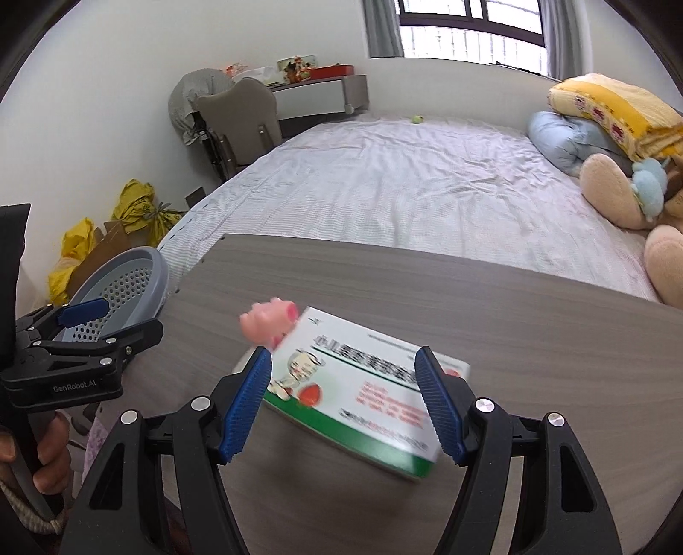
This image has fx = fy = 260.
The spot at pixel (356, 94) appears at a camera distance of 45 inches.
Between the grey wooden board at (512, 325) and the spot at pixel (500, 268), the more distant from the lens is the spot at pixel (500, 268).
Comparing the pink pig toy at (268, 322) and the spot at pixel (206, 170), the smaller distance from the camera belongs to the pink pig toy at (268, 322).
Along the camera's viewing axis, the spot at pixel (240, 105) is 37 inches out.
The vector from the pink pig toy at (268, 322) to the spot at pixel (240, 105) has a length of 49 inches.
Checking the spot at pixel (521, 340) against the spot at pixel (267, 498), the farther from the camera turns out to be the spot at pixel (521, 340).
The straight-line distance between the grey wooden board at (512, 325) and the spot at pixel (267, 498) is 9 inches.
